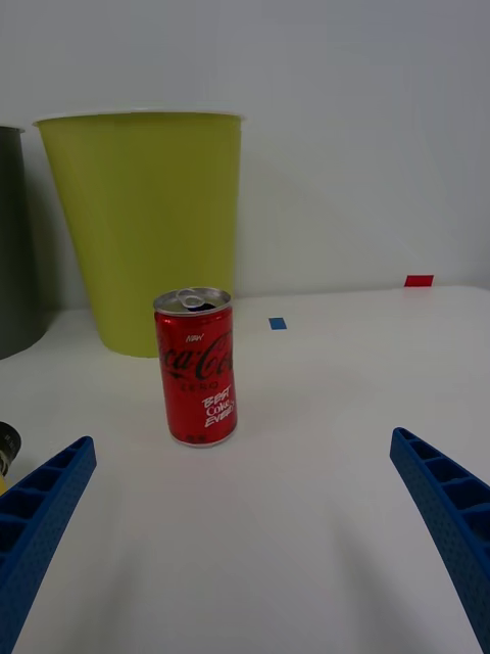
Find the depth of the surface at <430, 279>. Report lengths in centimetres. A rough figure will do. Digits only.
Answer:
62
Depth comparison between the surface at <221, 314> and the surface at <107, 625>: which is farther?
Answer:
surface at <221, 314>
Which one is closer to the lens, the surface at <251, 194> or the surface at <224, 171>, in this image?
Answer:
surface at <224, 171>
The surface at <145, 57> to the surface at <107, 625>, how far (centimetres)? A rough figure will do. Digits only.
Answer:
52
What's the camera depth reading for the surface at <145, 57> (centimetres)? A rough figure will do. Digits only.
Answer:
45
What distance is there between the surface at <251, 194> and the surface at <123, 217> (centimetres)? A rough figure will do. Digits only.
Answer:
23
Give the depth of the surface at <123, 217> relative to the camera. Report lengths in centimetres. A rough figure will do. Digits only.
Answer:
35
